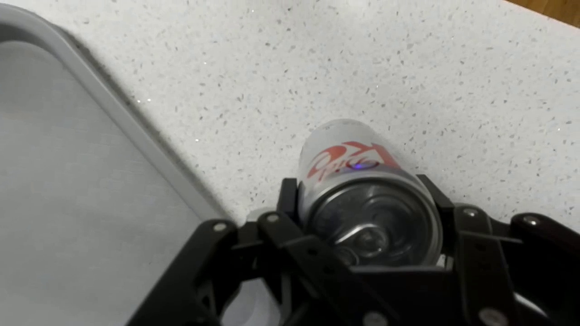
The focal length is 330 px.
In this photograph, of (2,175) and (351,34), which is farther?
(2,175)

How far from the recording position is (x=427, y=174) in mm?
245

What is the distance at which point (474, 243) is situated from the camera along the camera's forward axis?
9.9cm

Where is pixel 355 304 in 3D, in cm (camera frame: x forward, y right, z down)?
(7.4, 1.4, 3.2)

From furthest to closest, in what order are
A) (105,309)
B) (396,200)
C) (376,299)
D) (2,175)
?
(105,309), (2,175), (396,200), (376,299)

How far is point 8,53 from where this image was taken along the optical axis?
0.224 meters

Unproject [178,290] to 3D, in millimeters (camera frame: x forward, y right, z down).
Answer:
(88, -30, 34)

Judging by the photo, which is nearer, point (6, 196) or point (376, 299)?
point (376, 299)

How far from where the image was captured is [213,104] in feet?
0.763

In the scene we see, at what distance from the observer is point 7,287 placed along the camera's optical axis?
268 millimetres

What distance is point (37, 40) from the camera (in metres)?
0.220

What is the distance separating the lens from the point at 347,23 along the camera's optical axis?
0.720 feet

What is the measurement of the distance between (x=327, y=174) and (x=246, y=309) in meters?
0.179

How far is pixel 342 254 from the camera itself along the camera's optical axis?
136mm

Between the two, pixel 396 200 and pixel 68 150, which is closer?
pixel 396 200

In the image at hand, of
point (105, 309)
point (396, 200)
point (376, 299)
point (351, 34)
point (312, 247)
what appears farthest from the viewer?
point (105, 309)

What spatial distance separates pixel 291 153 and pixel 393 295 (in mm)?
161

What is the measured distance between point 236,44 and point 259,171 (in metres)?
0.090

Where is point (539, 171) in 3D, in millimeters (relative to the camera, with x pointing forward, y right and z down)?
(242, 180, 6)

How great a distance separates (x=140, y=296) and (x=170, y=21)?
8.34 inches

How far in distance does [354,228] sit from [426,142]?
0.435ft

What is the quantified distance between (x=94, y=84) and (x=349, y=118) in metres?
0.174

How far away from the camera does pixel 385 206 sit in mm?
133
